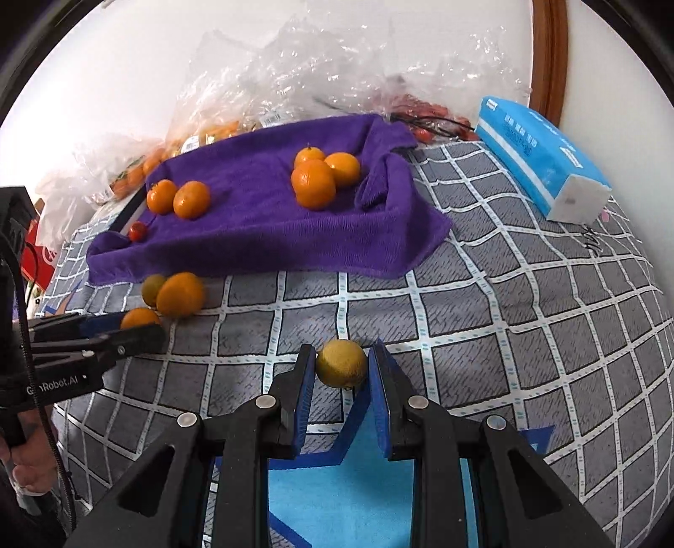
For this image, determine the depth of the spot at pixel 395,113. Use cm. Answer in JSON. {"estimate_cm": 27.6}
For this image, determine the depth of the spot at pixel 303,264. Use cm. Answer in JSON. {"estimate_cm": 16.7}
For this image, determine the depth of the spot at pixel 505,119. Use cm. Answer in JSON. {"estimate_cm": 18.1}
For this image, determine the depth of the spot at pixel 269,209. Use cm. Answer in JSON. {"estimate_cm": 21.6}
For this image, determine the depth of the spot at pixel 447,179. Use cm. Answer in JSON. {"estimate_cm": 21.6}
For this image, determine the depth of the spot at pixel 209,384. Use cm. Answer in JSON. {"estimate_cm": 13.3}
